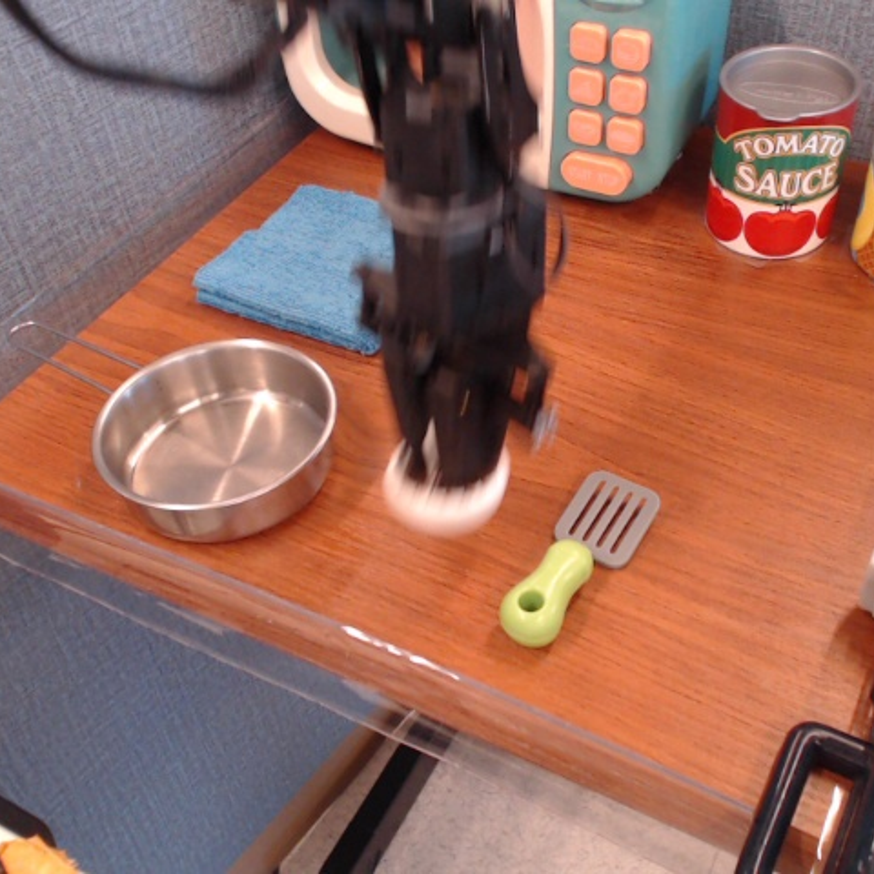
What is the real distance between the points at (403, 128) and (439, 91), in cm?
1.6
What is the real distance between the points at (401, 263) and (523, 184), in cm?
4.9
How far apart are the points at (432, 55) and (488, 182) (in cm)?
4.5
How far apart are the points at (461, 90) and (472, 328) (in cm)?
7.9
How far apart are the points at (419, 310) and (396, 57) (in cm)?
8.2
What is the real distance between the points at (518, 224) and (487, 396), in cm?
5.9
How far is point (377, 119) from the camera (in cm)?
34.9
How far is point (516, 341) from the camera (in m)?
0.367
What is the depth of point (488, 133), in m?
0.335
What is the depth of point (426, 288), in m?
0.367
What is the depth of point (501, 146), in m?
0.342
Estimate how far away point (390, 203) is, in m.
0.348
